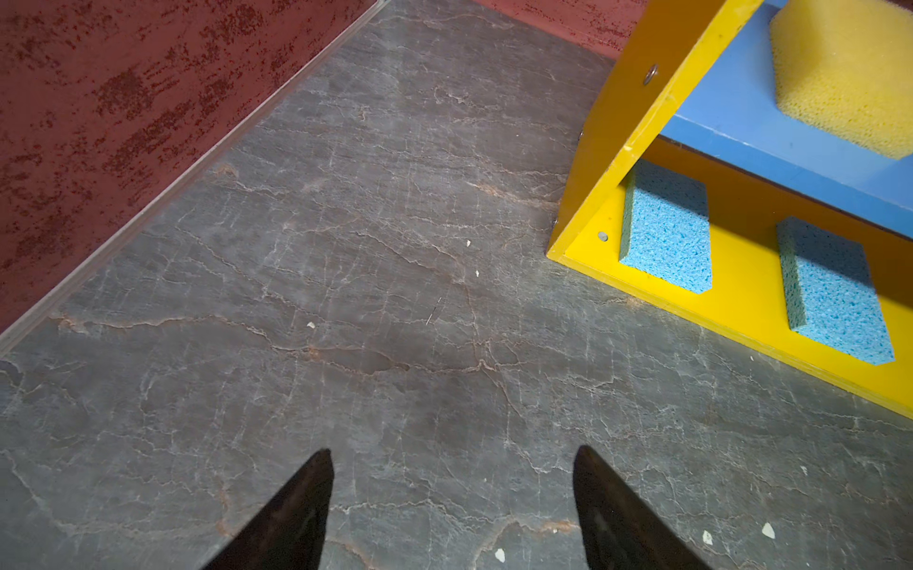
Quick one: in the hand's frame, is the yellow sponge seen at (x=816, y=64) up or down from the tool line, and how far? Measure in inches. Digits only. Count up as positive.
4.2
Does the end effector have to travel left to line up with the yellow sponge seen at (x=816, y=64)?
No.
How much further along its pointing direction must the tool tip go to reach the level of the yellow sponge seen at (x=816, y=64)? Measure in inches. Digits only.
5.2
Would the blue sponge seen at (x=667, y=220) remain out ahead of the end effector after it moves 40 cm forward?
No.
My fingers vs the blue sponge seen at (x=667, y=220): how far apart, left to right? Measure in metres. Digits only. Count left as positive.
-0.202
